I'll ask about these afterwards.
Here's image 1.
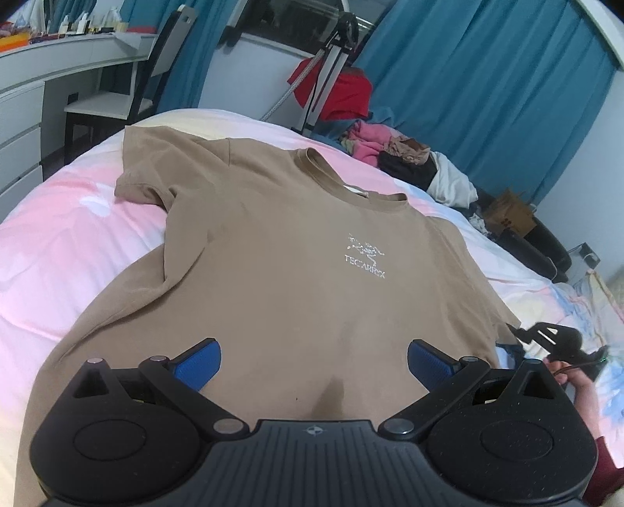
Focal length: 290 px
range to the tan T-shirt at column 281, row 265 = 0.288 m
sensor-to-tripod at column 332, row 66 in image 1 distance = 0.880 m
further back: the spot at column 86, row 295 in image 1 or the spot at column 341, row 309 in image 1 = the spot at column 341, row 309 in image 1
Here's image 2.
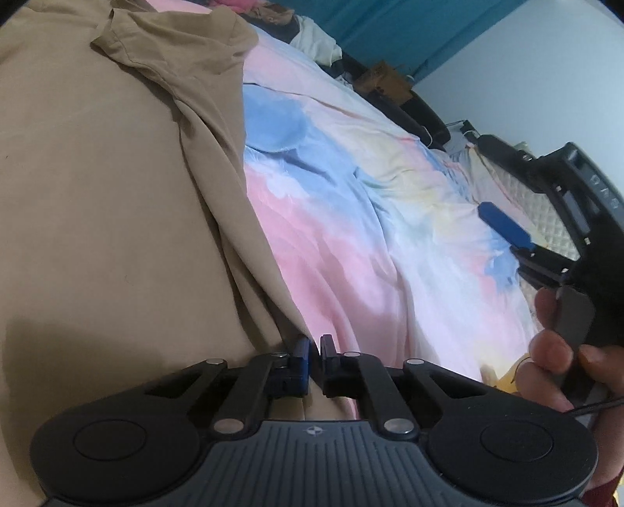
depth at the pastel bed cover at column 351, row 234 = 0.302 m
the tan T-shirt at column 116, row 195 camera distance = 0.140 m
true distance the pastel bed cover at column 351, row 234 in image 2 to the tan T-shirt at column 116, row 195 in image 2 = 0.225 m
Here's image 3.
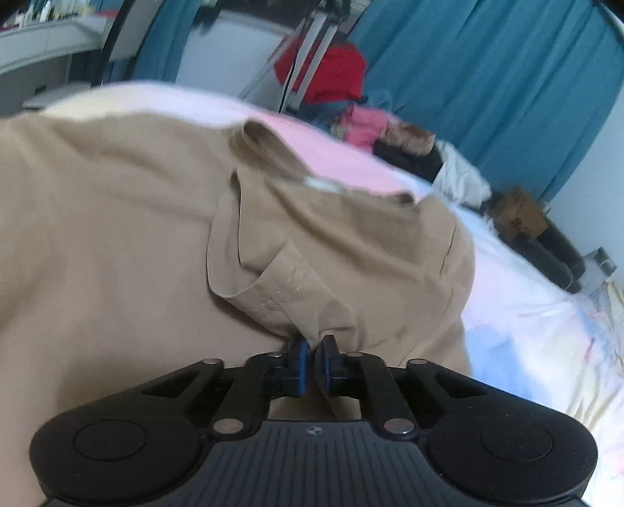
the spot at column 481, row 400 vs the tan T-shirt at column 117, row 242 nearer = the spot at column 481, row 400
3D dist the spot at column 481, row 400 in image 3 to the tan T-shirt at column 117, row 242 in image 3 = 0.172 m
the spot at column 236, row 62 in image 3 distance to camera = 1.102 m
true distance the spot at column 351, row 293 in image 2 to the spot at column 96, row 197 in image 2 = 0.210 m
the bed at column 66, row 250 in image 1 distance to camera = 0.187 m
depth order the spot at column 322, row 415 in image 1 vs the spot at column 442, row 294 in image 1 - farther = the spot at column 442, row 294 in image 1
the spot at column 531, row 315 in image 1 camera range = 0.551 m
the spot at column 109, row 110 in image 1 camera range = 0.877 m
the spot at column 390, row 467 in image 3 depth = 0.047 m
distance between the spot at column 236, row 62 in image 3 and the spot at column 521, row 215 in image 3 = 1.666 m
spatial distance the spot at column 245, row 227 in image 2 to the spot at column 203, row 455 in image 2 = 0.137 m
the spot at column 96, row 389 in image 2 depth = 0.094 m
